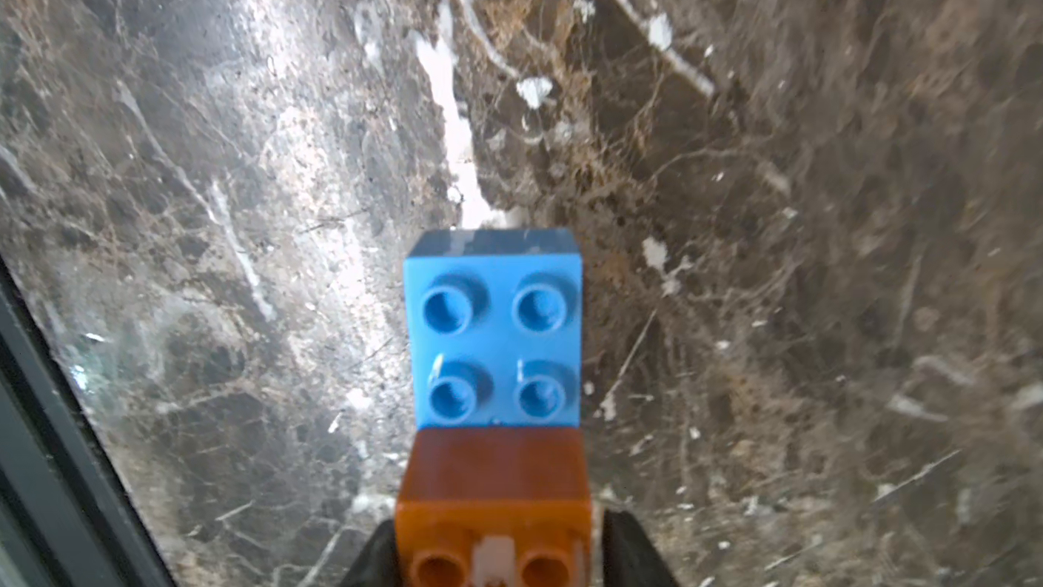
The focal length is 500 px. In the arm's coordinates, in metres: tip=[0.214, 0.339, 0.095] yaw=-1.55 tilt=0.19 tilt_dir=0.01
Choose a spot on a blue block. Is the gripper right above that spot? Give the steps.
Blue block: pixel (490, 286)
Where the gripper would land: (509, 545)
Error right in the picture ≈ -0.004 m
Error up in the picture ≈ 0.047 m
Picture right, in the arm's axes = (cos(yaw), sin(yaw)) = (cos(-1.55), sin(-1.55)) = (0.021, -1.000)
Picture up, in the arm's axes = (-sin(yaw), cos(yaw)) = (1.000, 0.021)
Move = error right × picture right + error up × picture up = -0.004 × (0.021, -1.000) + 0.047 × (1.000, 0.021) = (0.047, 0.005) m
Goal = tip + move = (0.214, 0.339) + (0.047, 0.005) = (0.261, 0.344) m
Length of the move = √(0.047² + 0.005²) = 0.047 m
Lined up (within 0.02 m)? 0.047 ≥ 0.02, so no
